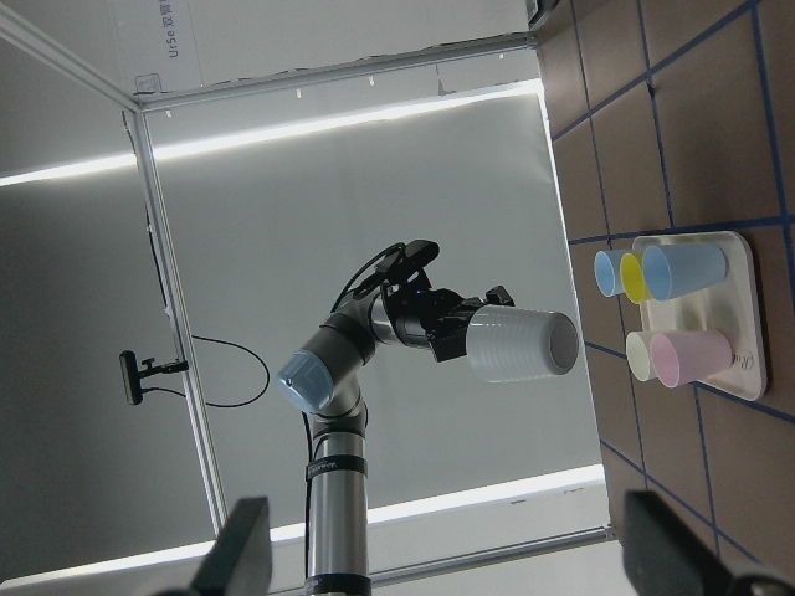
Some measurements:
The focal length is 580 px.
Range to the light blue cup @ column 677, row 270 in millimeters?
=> roughly 742mm
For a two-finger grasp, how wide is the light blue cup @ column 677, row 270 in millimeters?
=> roughly 67mm
